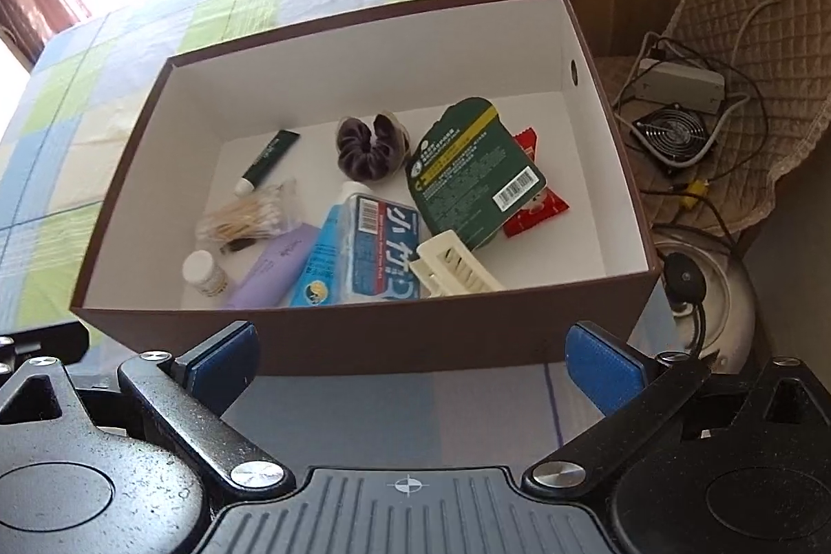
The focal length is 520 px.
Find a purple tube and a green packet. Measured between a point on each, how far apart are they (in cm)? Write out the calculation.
Purple tube: pixel (280, 262), depth ≈ 38.0 cm
Green packet: pixel (471, 175), depth ≈ 35.8 cm
Offset in the image plane ≈ 15.5 cm
Depth offset = 38.0 − 35.8 = 2.2 cm
Total distance = √(offset in the image plane² + depth offset²) = √(15.5² + 2.2²) = 15.7 cm
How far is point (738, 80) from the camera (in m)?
0.69
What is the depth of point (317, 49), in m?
0.40
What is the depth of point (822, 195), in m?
0.64
